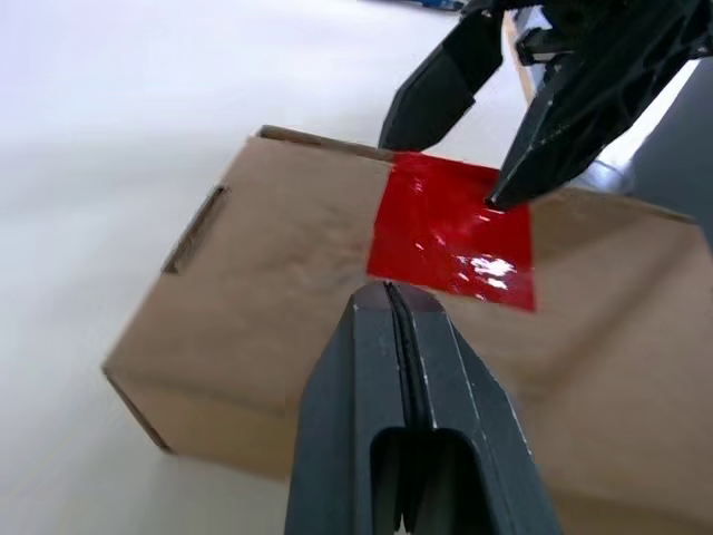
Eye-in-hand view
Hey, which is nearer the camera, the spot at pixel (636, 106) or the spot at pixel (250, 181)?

The spot at pixel (636, 106)

